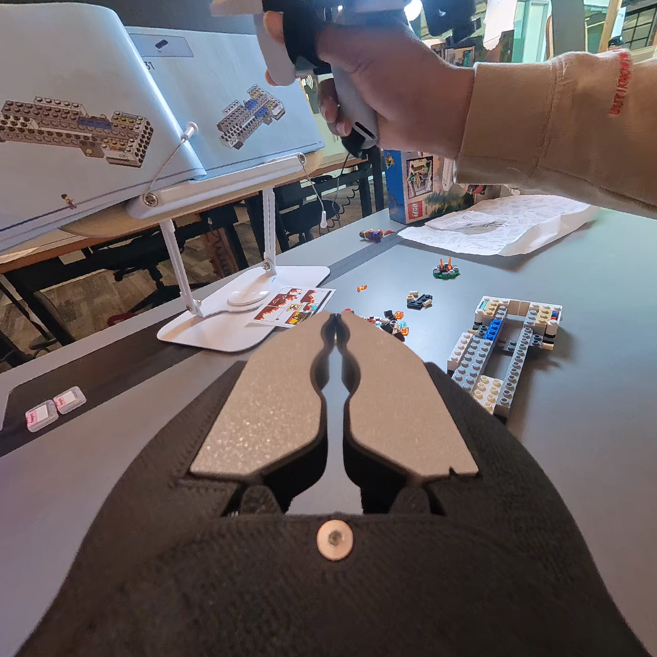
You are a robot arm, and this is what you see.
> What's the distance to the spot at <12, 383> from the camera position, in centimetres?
That's 37.1cm.
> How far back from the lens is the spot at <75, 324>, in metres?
It's about 2.518m away.
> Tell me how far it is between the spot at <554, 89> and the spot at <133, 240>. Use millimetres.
I get 1853mm.
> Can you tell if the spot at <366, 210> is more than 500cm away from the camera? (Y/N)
N
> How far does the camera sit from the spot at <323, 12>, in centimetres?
The camera is 20.2cm from the spot at <323, 12>.
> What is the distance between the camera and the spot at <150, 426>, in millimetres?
It's roughly 262mm from the lens.
